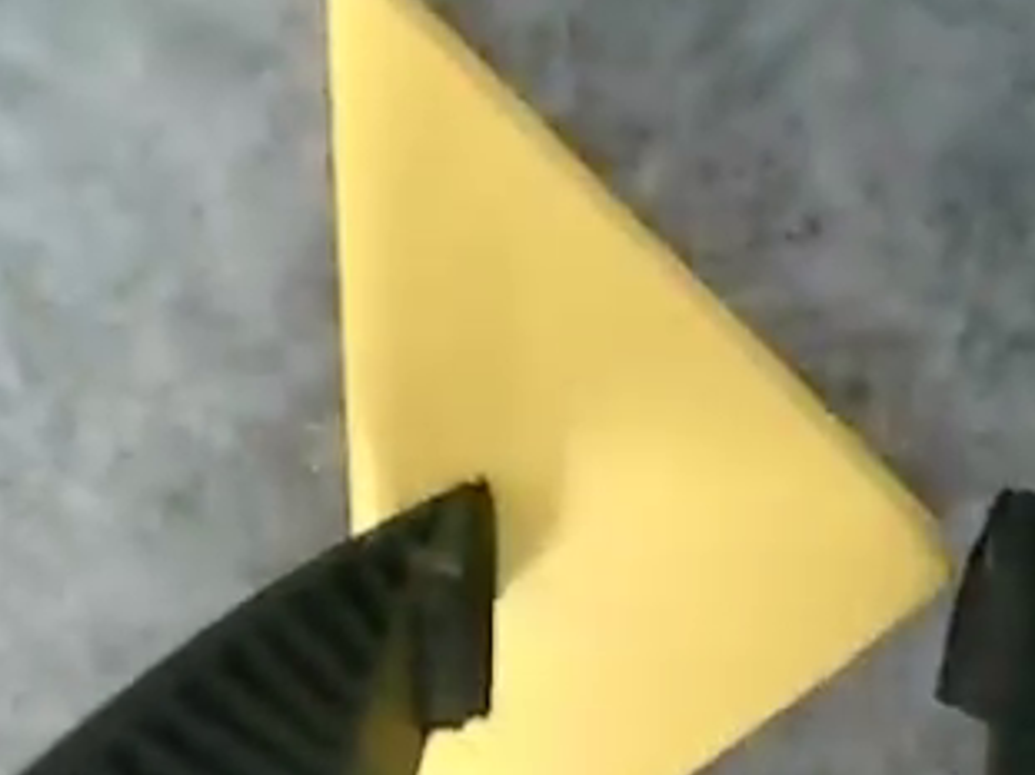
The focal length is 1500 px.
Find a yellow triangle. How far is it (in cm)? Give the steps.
Location: (710, 547)
Edge pixels: (352, 470), (857, 442)
Span in pixels = sqrt((857 - 352)^2 + (470 - 442)^2) = 506 px
True span: about 4.1 cm
Distance from the camera = focal length * true span / span in pixels = 1500 * 4.1 / 506 = 12.2 cm
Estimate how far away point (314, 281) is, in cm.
11.7
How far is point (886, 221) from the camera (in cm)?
11.4
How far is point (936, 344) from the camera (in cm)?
11.8
